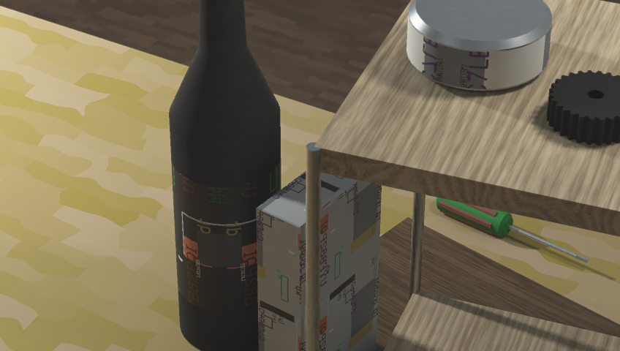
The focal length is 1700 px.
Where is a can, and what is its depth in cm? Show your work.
Pixel: (479, 42)
Endpoints: (406, 46), (549, 46)
Span in the image = 549 − 406 = 143 px
True span ≈ 8.4 cm
Distance = focal length × true span / span in the image = 1700 × 8.4 / 143 = 99.9 cm
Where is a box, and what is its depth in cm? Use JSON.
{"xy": [338, 265], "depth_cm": 114.6}
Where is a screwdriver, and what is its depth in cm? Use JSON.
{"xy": [491, 221], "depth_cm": 134.5}
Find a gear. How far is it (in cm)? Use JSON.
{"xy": [586, 107], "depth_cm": 95.0}
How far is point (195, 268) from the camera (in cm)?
119.7
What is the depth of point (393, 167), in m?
0.936
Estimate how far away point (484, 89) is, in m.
0.989
